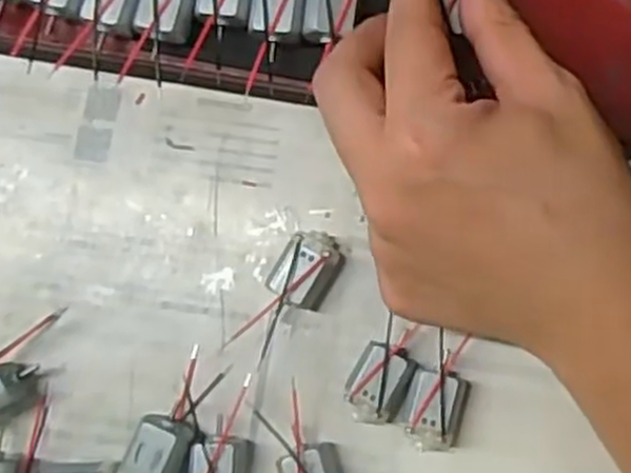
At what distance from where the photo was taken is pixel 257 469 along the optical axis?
1.038 ft

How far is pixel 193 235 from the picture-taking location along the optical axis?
32.8 cm

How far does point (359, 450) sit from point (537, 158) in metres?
0.14

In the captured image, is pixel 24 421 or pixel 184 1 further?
pixel 24 421

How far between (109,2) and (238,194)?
85mm

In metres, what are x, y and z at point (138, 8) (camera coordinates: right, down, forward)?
(-0.062, -0.081, 0.298)

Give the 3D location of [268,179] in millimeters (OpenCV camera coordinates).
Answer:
(-18, -23, 326)

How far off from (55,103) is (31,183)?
0.03 m

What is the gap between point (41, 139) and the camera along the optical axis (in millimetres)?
340

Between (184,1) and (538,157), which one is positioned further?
(184,1)

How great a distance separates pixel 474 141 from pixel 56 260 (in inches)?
7.06

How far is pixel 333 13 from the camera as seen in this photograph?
0.29 metres

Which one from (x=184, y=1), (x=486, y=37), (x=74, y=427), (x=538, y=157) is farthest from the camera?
(x=74, y=427)

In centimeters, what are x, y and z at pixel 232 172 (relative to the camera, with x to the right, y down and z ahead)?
(-3.2, -2.6, 32.9)

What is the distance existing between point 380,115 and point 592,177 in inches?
2.69

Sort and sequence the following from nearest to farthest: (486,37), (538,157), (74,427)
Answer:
(538,157) < (486,37) < (74,427)

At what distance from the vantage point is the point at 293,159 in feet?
1.07

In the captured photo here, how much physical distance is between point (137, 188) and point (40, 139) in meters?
0.04

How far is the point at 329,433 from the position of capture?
31.4 centimetres

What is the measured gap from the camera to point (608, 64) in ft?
0.94

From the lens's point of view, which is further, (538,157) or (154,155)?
(154,155)

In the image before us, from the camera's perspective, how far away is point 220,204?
328mm

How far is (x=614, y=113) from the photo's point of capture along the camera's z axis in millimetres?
288
